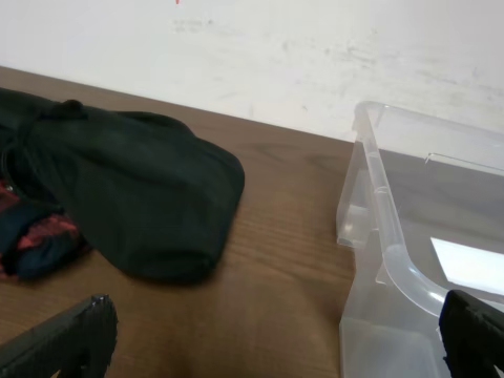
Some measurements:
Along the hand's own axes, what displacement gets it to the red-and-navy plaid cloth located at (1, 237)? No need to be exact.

18 centimeters to the left, then 6 centimeters down, then 12 centimeters forward

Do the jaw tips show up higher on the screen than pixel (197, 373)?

yes

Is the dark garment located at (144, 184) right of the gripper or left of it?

left

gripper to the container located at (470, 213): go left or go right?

right

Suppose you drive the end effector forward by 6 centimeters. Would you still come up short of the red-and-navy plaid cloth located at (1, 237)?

yes

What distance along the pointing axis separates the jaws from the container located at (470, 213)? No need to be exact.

29 centimeters

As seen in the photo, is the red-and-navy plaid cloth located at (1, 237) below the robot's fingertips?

no

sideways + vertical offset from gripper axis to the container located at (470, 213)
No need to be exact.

24 centimeters to the right, then 13 centimeters down

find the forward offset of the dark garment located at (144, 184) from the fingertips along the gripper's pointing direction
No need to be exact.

17 centimeters

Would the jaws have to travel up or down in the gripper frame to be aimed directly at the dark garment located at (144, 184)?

down

